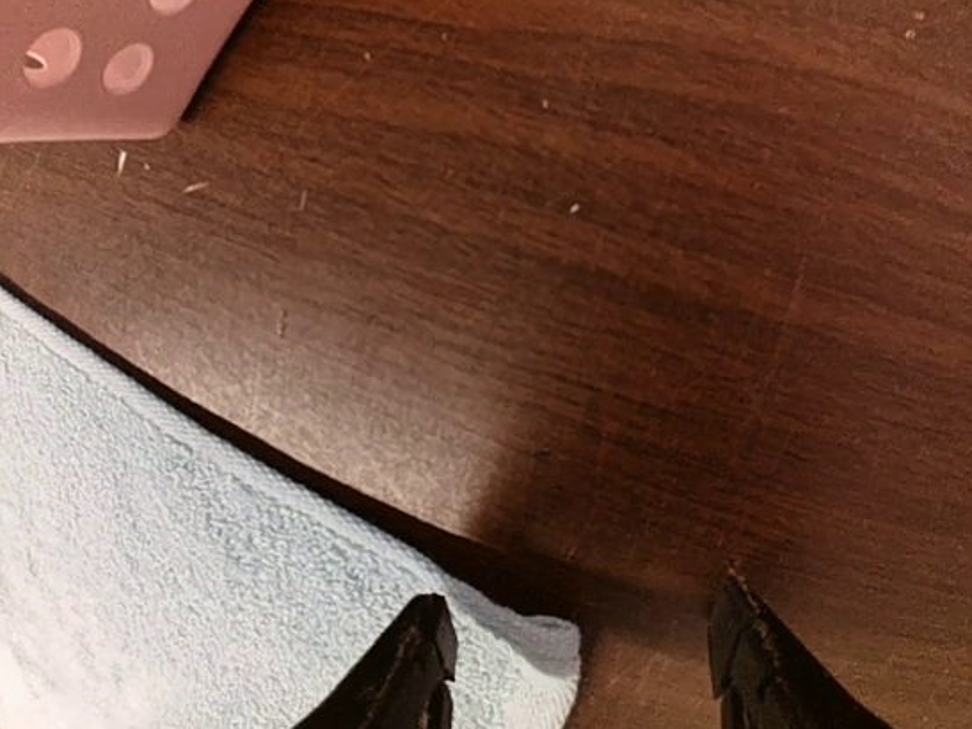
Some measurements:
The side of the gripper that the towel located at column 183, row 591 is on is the left.
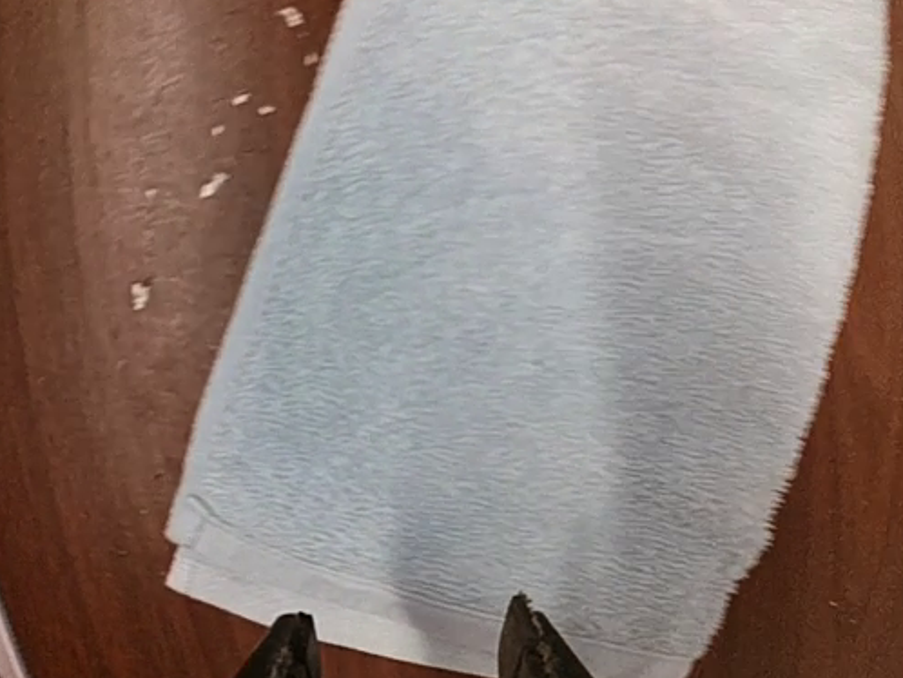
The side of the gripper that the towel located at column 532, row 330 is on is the right.
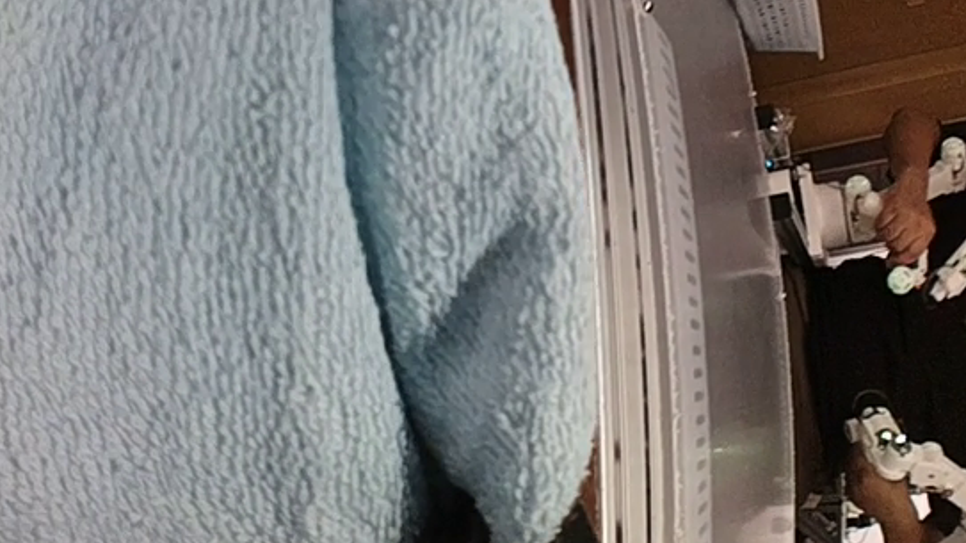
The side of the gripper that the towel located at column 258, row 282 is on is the left.
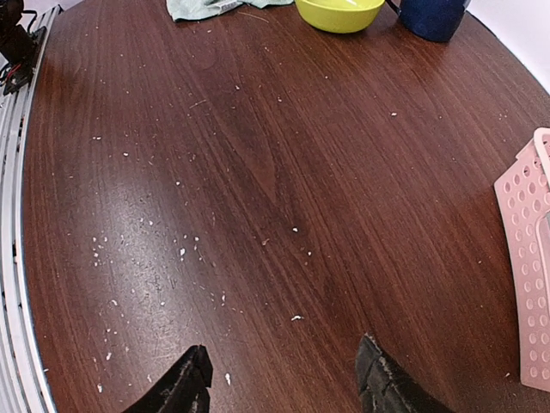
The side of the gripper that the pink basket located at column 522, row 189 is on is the right.
